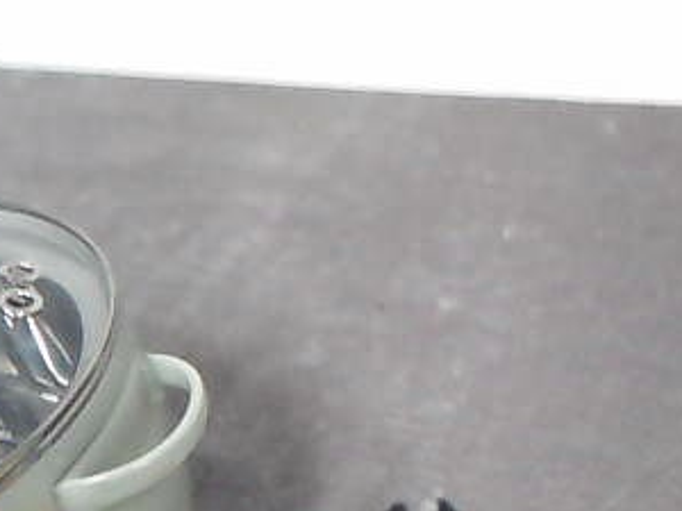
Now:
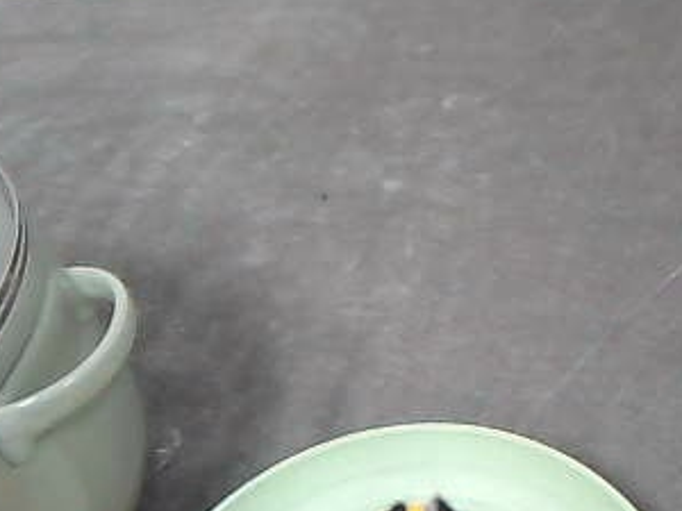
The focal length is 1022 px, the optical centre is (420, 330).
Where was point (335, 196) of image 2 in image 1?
[391, 308]
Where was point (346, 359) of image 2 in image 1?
[386, 468]
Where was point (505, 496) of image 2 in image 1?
out of view
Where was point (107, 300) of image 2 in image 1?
[183, 390]
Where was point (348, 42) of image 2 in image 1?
[420, 162]
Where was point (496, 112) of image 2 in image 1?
[553, 248]
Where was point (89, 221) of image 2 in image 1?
[156, 300]
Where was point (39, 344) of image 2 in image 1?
[116, 422]
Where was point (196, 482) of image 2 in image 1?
out of view
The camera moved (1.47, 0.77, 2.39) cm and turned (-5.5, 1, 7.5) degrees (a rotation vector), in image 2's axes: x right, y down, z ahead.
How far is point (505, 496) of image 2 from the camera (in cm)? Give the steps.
In image 1: out of view, so can't triangulate
Depth ~ 39.8 cm
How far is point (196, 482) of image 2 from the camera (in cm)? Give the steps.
In image 1: out of view, so can't triangulate
Depth ~ 44.6 cm
